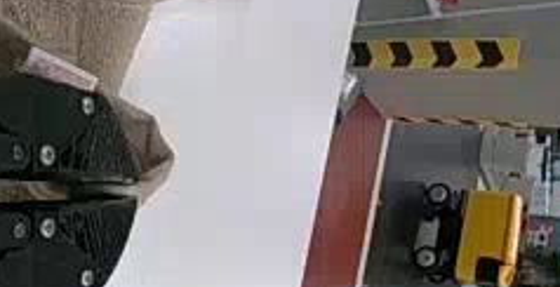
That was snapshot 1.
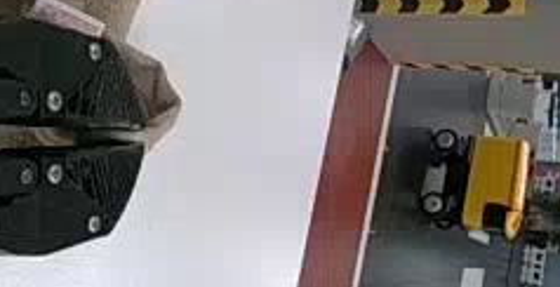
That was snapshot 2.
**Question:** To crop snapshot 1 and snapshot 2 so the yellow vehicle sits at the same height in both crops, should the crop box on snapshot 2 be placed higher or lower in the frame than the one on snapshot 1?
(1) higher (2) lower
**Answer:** (1)

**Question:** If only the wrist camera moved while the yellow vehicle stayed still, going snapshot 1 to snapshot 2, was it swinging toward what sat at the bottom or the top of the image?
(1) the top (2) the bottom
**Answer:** (2)

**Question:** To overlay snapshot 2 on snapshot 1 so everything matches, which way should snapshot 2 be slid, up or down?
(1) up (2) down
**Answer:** (2)

